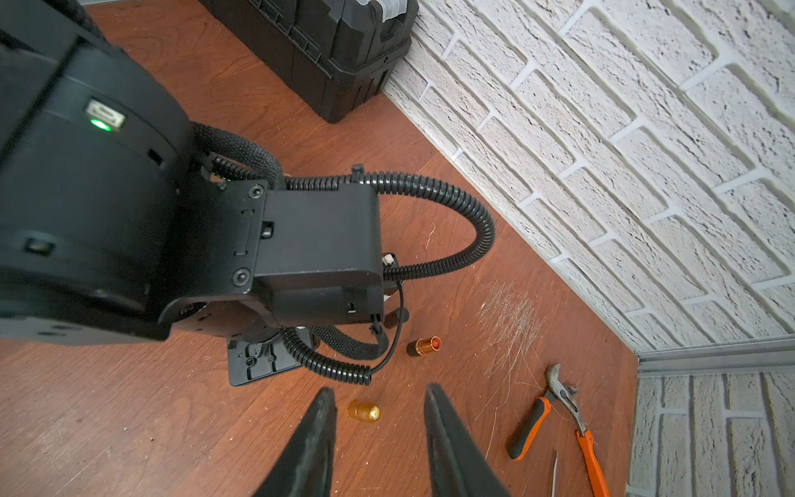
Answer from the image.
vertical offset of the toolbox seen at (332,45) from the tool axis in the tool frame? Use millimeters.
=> 148 millimeters up
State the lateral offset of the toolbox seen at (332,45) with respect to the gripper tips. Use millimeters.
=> 81 millimeters left
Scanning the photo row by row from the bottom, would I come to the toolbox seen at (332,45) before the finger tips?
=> No
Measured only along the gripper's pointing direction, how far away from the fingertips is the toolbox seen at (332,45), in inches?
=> About 16.3 inches
